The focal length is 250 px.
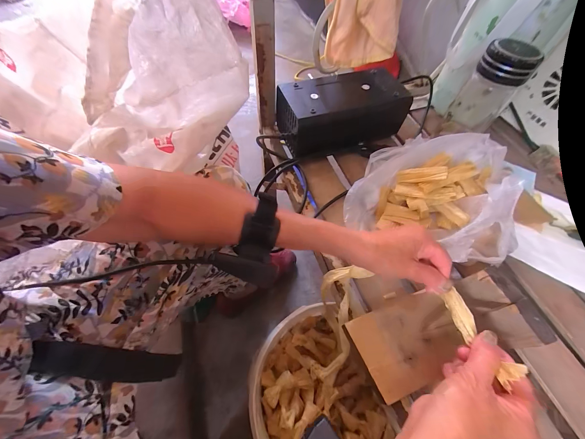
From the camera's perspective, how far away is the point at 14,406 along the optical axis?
17.3 cm

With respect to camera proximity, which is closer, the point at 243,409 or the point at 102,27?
the point at 102,27

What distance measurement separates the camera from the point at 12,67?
36.5 centimetres

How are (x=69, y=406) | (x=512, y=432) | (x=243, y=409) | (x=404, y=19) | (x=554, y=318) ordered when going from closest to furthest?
(x=512, y=432) → (x=69, y=406) → (x=554, y=318) → (x=404, y=19) → (x=243, y=409)

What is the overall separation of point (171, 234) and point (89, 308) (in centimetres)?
12.8

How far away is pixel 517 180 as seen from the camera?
1.059 feet

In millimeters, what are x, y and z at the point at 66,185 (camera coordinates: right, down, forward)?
(-153, -23, 169)

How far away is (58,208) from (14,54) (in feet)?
1.16

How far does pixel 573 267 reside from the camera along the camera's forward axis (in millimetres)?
356

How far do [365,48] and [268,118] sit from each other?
20.4cm

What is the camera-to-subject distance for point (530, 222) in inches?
15.20

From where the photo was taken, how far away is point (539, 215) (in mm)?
390

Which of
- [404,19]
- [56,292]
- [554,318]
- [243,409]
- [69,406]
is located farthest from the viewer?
[243,409]

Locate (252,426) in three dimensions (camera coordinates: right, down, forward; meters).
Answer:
(-0.055, 0.289, 0.347)

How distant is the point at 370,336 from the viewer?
0.28 m

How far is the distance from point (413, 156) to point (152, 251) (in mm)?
377

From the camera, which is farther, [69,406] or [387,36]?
[387,36]

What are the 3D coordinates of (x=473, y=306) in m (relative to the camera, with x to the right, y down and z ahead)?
(0.204, 0.098, 0.280)

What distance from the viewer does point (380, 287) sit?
32.9 centimetres

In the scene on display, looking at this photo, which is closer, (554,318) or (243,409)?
(554,318)

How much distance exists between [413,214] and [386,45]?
258 mm

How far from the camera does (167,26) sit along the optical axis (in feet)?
0.81

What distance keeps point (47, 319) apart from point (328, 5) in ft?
1.71
